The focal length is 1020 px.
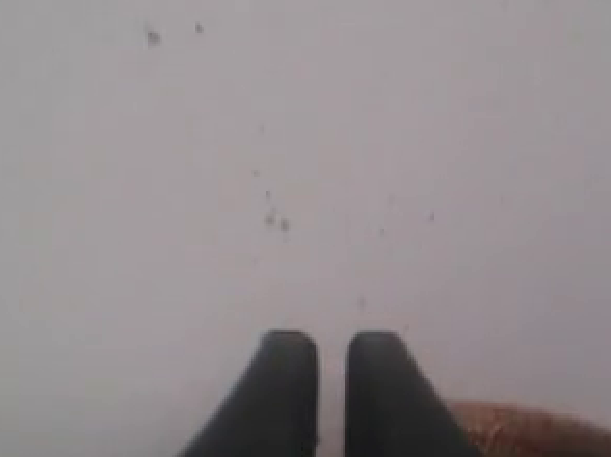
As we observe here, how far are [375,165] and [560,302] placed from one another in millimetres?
149

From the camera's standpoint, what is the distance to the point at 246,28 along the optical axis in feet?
1.951

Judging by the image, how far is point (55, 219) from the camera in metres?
0.610

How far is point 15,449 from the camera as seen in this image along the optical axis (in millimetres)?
641

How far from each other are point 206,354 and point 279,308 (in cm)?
5.2

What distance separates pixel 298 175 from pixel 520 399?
0.204m

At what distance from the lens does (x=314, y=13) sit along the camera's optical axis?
23.37 inches

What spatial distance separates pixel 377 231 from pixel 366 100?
8.1 cm

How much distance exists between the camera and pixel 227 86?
0.600m

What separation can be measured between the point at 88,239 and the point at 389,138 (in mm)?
189

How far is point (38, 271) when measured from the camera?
2.023 feet

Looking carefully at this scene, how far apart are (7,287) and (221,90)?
0.172 meters

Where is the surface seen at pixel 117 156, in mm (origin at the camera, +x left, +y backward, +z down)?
(110, -602, -42)

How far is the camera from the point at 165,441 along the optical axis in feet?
2.108

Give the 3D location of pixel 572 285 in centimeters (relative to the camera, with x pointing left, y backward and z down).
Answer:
(-16.8, -64.2, 3.6)

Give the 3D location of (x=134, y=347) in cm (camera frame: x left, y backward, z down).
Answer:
(10.3, -62.9, 7.2)

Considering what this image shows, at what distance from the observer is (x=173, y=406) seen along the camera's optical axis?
638 millimetres

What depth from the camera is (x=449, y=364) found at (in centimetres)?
64.6
